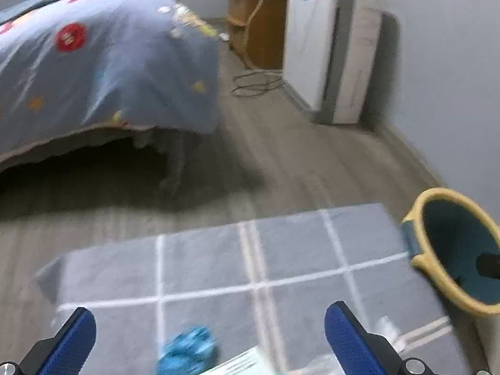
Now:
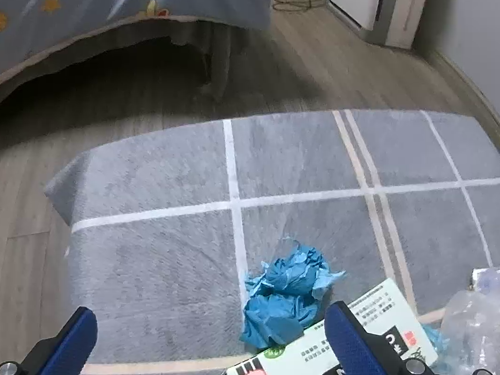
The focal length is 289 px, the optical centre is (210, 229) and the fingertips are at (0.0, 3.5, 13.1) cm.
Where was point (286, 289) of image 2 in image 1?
[182, 353]
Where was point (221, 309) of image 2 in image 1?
[147, 363]
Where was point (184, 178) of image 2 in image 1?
[128, 280]
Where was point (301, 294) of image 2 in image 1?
[190, 355]
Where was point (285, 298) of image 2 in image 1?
[181, 358]
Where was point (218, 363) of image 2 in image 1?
out of view
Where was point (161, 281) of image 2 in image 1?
[112, 345]
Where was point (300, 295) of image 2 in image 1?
[189, 356]
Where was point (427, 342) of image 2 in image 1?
out of view
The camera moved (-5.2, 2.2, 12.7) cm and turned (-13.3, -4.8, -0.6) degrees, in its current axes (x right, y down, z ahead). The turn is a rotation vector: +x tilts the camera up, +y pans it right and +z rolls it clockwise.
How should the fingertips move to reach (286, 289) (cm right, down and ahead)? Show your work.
In image 1: (182, 353)
Lens distortion: too large to triangulate
Depth ≈ 16.9 cm
Right of the camera ≈ 4.6 cm
Down from the camera ≈ 3.7 cm
Offset = (right, down, depth) - fingertips = (4.6, 3.7, 16.9) - (0.0, 3.5, 13.1) = (4.6, 0.2, 3.8) cm
Between the fingers? no
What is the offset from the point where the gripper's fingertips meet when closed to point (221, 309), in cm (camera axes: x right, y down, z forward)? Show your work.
In image 1: (147, 363)
Lens distortion: too large to triangulate
Depth ≈ 19.0 cm
Right of the camera ≈ 0.8 cm
Down from the camera ≈ 5.4 cm
Offset = (right, down, depth) - fingertips = (0.8, 5.4, 19.0) - (0.0, 3.5, 13.1) = (0.8, 1.9, 5.9) cm
Between the fingers? no
